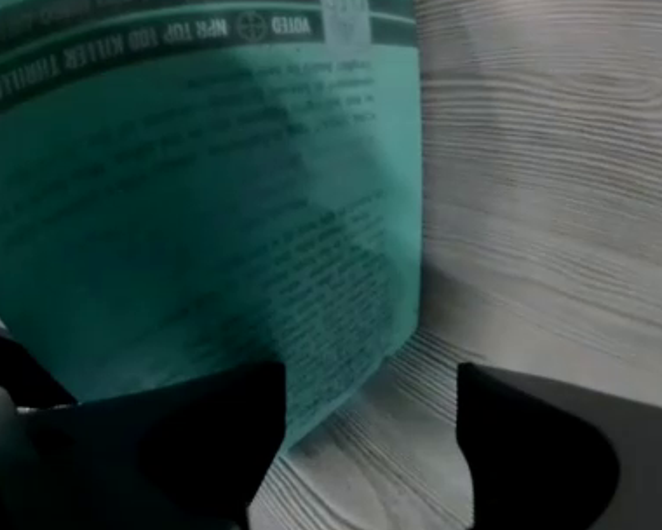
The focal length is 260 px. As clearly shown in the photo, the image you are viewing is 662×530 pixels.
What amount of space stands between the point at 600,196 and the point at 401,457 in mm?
162

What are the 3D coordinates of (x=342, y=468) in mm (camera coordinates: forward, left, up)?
(132, -4, -115)

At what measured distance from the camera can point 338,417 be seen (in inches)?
6.19

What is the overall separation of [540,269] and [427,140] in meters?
0.084

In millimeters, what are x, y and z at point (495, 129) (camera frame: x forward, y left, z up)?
(89, -68, 56)

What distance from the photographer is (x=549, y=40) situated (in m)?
0.054

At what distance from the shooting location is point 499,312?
0.133 metres

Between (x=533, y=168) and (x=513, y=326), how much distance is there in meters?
0.090

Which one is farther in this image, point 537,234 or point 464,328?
point 464,328

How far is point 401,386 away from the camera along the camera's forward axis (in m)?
0.167

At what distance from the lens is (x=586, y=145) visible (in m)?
0.064

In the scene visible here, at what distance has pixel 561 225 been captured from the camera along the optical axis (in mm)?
86

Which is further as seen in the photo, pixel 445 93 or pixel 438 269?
pixel 438 269

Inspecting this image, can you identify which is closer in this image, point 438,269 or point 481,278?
point 481,278

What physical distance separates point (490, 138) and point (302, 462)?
0.195 m

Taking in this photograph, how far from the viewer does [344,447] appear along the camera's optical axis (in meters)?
0.142

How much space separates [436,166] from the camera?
0.396 feet

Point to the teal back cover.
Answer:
(166, 128)
